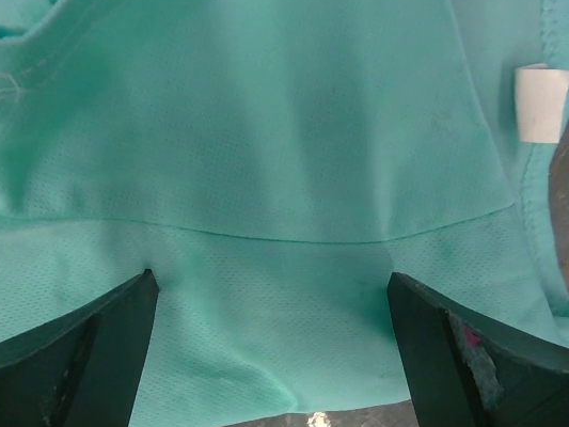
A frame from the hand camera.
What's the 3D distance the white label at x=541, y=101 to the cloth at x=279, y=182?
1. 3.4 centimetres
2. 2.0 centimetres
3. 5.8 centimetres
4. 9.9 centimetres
4.
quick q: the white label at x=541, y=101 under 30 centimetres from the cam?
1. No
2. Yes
2.
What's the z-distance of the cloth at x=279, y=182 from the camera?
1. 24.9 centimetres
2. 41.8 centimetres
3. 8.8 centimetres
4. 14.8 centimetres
4.
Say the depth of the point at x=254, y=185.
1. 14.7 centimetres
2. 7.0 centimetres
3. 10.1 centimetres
1.
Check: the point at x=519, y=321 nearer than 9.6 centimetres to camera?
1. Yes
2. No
2.
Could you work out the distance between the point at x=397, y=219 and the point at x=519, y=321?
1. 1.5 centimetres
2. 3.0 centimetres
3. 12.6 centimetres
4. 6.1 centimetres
4.
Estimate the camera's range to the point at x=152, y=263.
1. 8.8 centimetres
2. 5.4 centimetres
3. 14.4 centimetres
3.
